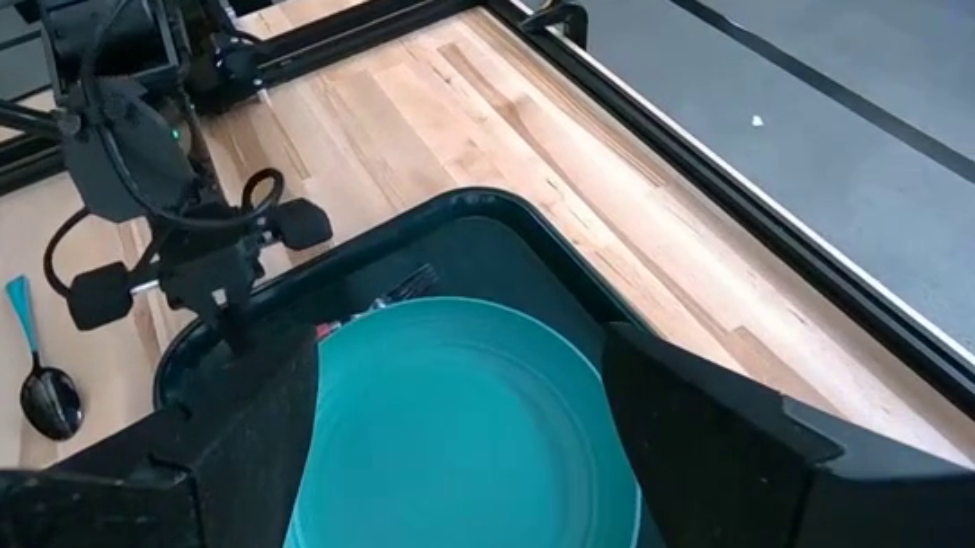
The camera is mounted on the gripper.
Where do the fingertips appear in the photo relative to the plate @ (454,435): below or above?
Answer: Above
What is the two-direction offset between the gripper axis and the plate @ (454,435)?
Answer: Right 1.9 cm / down 21.7 cm
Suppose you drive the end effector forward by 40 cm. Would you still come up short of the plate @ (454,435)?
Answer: No
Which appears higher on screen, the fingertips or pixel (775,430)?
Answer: The fingertips
